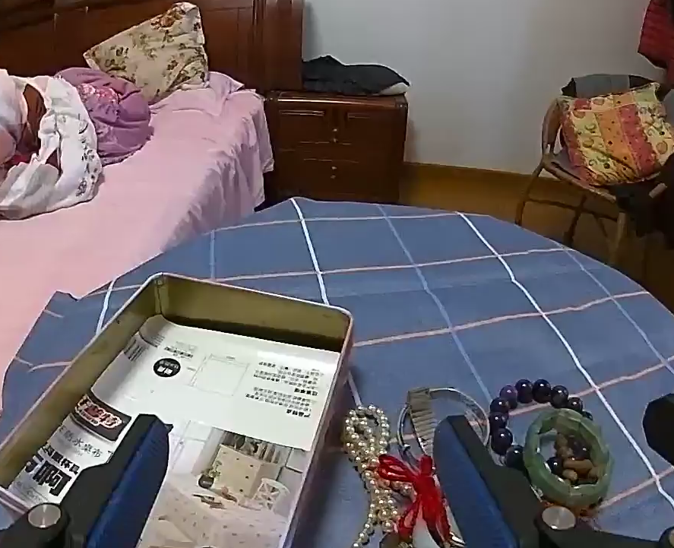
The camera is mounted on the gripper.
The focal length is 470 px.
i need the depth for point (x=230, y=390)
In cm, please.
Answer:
29.3 cm
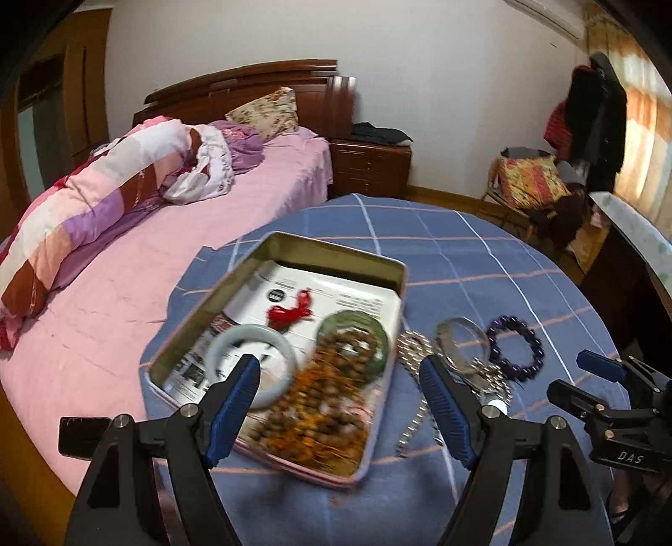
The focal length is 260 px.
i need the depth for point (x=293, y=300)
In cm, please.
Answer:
25.5 cm
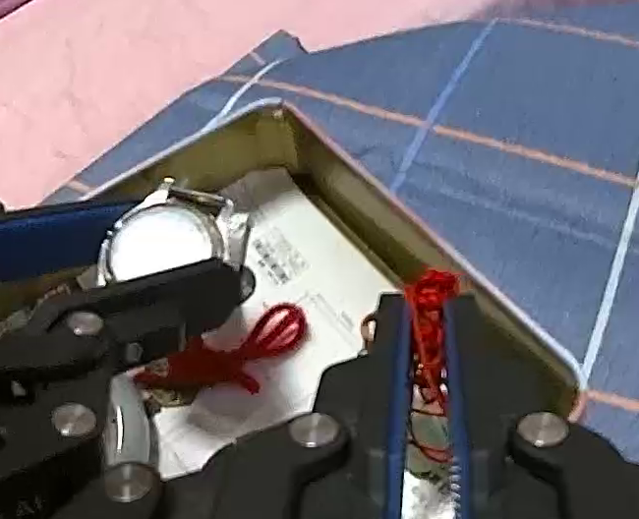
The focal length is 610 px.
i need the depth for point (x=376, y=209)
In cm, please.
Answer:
19.0 cm
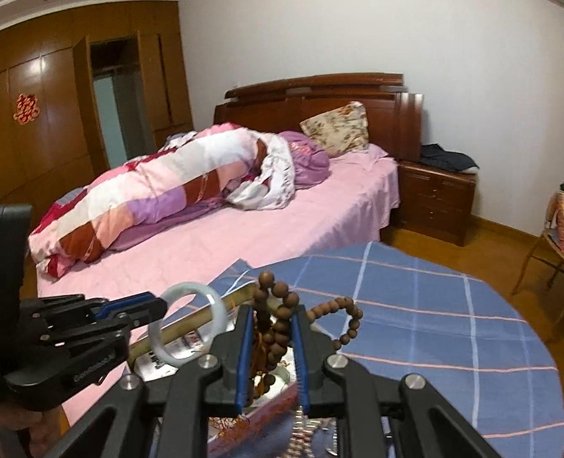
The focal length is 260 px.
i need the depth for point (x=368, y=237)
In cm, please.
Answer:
118.2 cm
